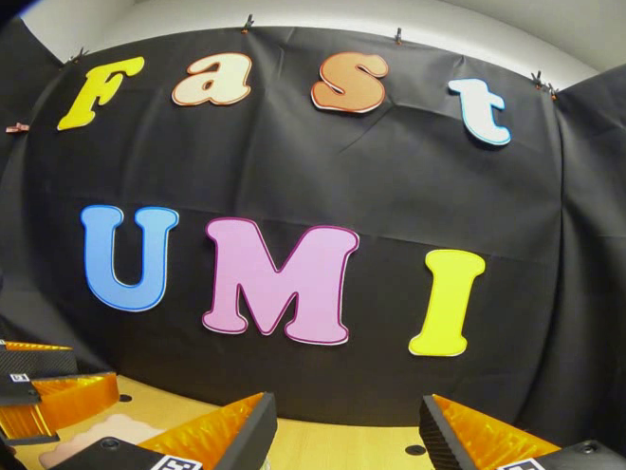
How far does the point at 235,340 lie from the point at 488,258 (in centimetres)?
69.7

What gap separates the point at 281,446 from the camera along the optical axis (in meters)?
0.585

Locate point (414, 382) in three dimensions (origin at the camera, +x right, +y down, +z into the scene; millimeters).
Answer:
(258, 435, 676)

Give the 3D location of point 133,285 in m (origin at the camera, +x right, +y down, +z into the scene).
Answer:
(-0.487, 0.137, 0.703)

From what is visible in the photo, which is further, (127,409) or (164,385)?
(164,385)

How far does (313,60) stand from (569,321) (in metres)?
1.175

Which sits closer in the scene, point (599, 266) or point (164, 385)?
point (599, 266)

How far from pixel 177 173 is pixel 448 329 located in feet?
2.729

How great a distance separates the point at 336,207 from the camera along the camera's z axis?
71.0 centimetres

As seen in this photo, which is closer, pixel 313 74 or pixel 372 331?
pixel 372 331

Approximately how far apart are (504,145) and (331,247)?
62.2cm

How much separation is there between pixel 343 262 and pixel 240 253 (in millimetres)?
243

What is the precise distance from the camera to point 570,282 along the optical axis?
652 millimetres

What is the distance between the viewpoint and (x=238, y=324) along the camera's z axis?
2.278 feet

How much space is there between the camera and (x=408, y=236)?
2.311 feet

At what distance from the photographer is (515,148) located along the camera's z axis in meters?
0.740

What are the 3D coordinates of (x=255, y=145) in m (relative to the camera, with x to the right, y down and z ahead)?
(-0.147, -0.255, 0.727)

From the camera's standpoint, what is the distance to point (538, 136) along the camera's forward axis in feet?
2.490

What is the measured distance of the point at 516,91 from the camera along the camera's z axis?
0.803m

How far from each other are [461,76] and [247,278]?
0.966 m

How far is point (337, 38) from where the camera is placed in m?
0.813
